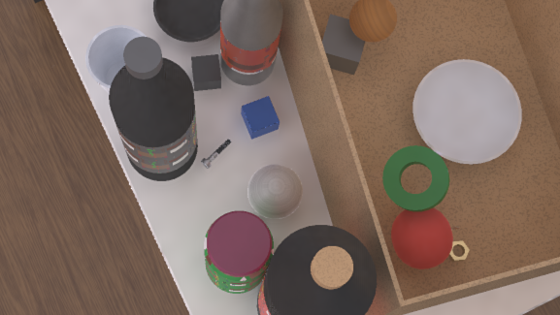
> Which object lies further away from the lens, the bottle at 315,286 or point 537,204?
Point 537,204
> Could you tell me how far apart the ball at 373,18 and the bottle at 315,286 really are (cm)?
35.7 centimeters
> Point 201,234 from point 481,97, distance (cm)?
33.4 centimeters
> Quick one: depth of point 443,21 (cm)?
114.1 centimeters
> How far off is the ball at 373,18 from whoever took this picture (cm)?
104.1 centimeters
